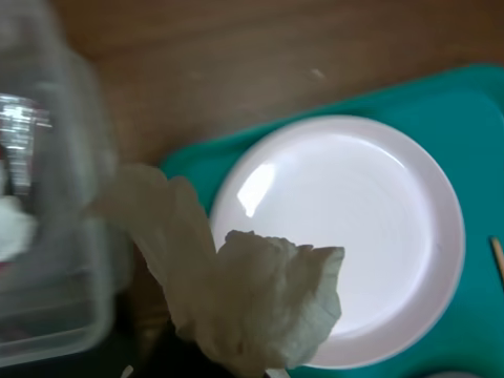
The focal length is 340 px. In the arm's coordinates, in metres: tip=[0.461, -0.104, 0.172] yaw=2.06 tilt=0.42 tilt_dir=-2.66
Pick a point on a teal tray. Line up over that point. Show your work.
Teal tray: at (463, 110)
Where the gripper would land: (199, 224)
Gap right in the image ≈ 0.205 m
Gap up in the image ≈ 0.090 m
Image right, in the arm's axes = (cos(yaw), sin(yaw)) = (cos(2.06), sin(2.06)) = (-0.470, 0.883)
Image up, in the arm's axes = (-sin(yaw), cos(yaw)) = (-0.883, -0.470)
Move = gap right · image right + gap up · image up = 0.205 · (-0.470, 0.883) + 0.090 · (-0.883, -0.470) = (-0.176, 0.139) m
Target = tip + move = (0.461, -0.104) + (-0.176, 0.139) = (0.285, 0.035) m
Distance to move = √((-0.176)² + 0.139²) = 0.224 m
Lined up already (within 0.02 m)? 0.224 ≥ 0.02, so no
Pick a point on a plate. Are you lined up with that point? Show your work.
Plate: at (337, 184)
Where the gripper would land: (199, 224)
Gap right in the image ≈ 0.106 m
Gap up in the image ≈ 0.033 m
Image right, in the arm's axes = (cos(yaw), sin(yaw)) = (cos(2.06), sin(2.06)) = (-0.470, 0.883)
Image up, in the arm's axes = (-sin(yaw), cos(yaw)) = (-0.883, -0.470)
Move = gap right · image right + gap up · image up = 0.106 · (-0.470, 0.883) + 0.033 · (-0.883, -0.470) = (-0.079, 0.078) m
Target = tip + move = (0.461, -0.104) + (-0.079, 0.078) = (0.382, -0.026) m
Distance to move = √((-0.079)² + 0.078²) = 0.111 m
Lined up (within 0.02 m)? 0.111 ≥ 0.02, so no
